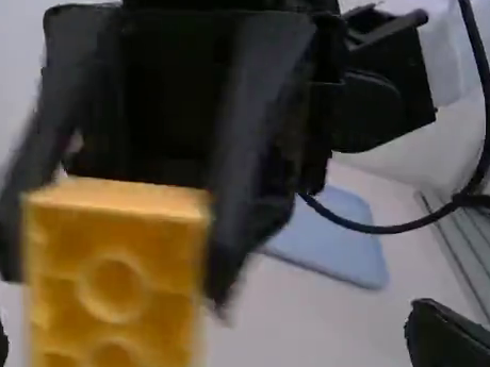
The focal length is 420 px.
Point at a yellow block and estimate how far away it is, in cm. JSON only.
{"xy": [114, 248], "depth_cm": 7.0}
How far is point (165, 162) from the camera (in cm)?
14.5
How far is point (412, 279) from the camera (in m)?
0.602
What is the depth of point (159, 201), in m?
0.073
